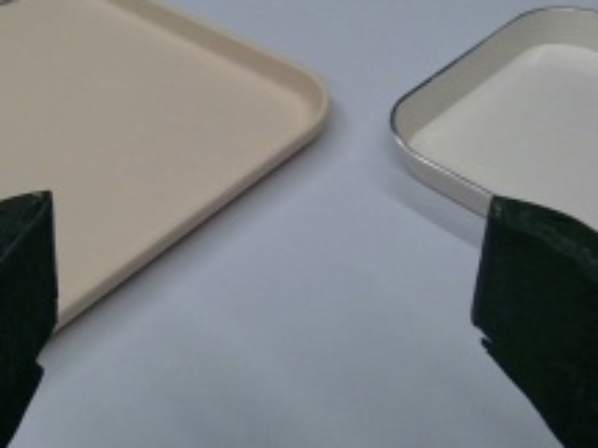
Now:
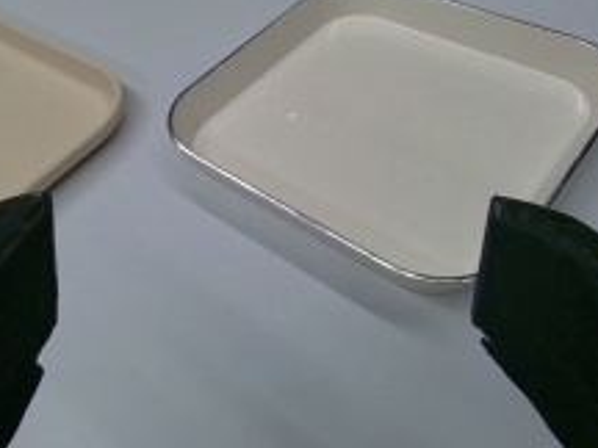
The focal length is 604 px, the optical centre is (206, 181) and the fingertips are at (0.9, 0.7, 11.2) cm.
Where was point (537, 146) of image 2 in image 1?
out of view
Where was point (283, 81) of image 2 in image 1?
[492, 99]
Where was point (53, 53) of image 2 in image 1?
[247, 53]
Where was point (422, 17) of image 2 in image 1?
out of view
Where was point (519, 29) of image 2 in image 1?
out of view
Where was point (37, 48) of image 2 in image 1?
[226, 47]
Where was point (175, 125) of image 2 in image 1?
[397, 124]
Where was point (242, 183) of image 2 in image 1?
[471, 186]
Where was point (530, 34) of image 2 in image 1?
out of view
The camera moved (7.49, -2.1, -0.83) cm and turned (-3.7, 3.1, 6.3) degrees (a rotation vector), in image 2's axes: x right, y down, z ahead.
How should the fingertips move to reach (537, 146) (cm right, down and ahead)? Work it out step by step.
Match in image 1: out of view, so can't triangulate
Depth by eye ≈ 24.3 cm
Right of the camera = (x - centre x) × depth / focal length = (537 - 206) × 24.3 / 604 = 13.3 cm
Down from the camera = (y - centre y) × depth / focal length = (146 - 181) × 24.3 / 604 = -1.4 cm
Offset = (right, down, depth) - fingertips = (13.3, -1.4, 24.3) - (0.9, 0.7, 11.2) = (12.4, -2.1, 13.1) cm
If I closed now, would that point be between the fingertips? no
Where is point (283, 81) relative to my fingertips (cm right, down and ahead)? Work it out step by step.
Match in image 1: (492, 99)
Lens distortion: small
Without the rotation = (492, 99) rotated by (3.7, -3.1, -6.3) degrees = (444, 32)
Shift in x = 444 - 283 = 161 px
Pixels from centre = 444 - 206 = 238 px
Depth = (focal length × move right - pixels from centre × move ahead) / shift = (604 × 7.49 - 238 × (-0.83)) / 161 = (4523.96 - (-197.54)) / 161 = 4721.5 / 161 = 29.3 cm
Right of the camera = (x - centre x) × depth / focal length = (283 - 206) × 29.3 / 604 = 3.7 cm
Down from the camera = (y - centre y) × depth / focal length = (81 - 181) × 29.3 / 604 = -4.9 cm
Offset = (right, down, depth) - fingertips = (3.7, -4.9, 29.3) - (0.9, 0.7, 11.2) = (2.8, -5.6, 18.1) cm
If I closed now, would that point be between the fingertips? no
